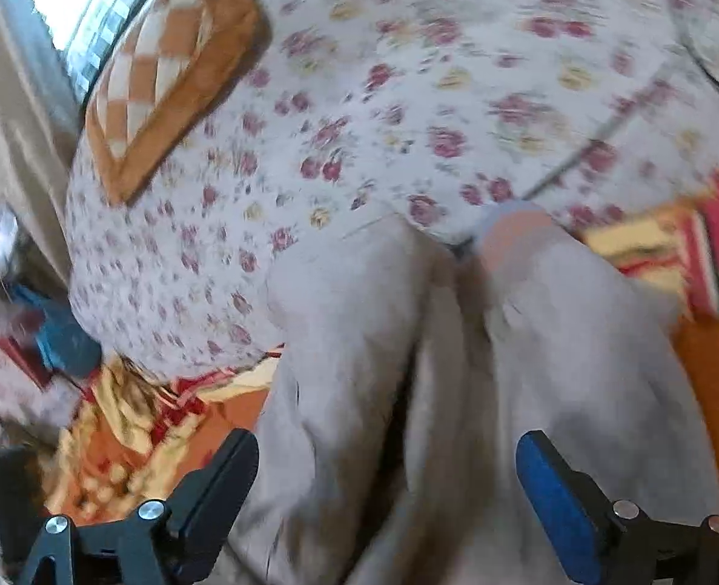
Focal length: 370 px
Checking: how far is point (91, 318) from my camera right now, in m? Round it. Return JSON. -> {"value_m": 0.77}
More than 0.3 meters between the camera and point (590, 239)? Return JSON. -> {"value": false}
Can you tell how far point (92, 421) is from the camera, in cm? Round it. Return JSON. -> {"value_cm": 58}
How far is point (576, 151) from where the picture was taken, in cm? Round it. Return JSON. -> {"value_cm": 23}
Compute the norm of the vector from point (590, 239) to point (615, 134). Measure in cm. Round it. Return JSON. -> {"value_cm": 8}
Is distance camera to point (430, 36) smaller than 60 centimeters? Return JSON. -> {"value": true}
